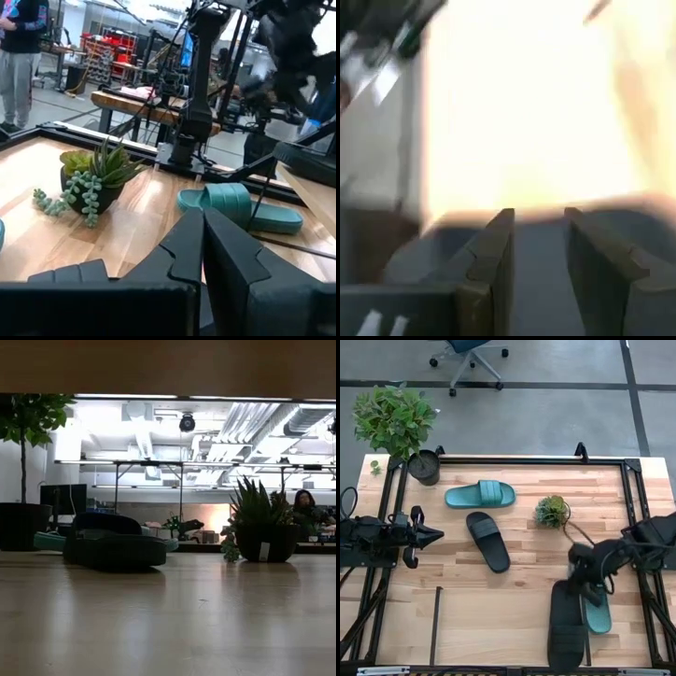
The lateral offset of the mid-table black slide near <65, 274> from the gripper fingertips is 11.5cm left.
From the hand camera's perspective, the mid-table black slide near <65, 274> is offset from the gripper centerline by 13.0cm down.
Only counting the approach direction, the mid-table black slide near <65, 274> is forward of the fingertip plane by 13.1cm.
